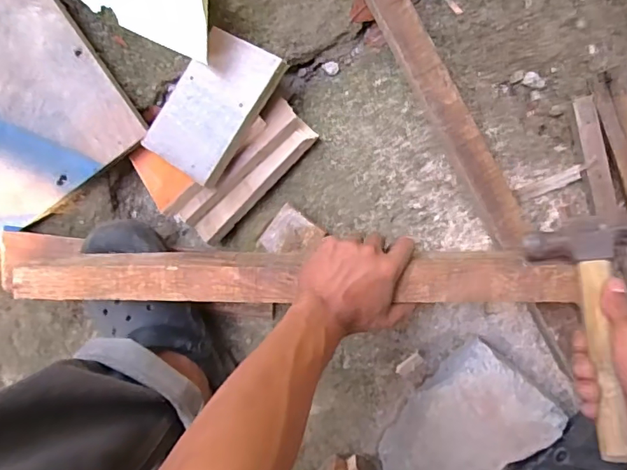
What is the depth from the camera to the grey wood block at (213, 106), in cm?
59.3
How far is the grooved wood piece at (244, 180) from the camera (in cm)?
61.0
